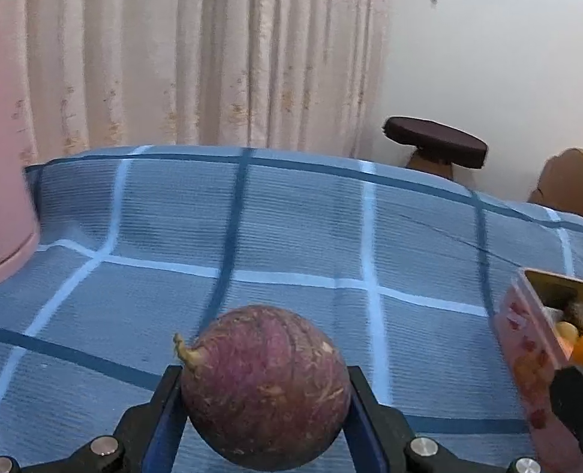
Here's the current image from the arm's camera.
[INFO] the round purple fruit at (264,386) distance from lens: 8.0 cm
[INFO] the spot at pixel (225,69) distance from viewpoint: 119.4 cm
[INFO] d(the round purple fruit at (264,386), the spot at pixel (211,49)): 131.5 cm
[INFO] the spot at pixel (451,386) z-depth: 18.8 cm
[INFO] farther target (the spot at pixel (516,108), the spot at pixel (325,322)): The spot at pixel (516,108)
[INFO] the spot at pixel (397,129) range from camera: 188.2 cm
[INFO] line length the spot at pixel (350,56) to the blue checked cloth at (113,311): 206.1 cm
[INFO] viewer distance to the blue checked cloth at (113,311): 21.0 cm
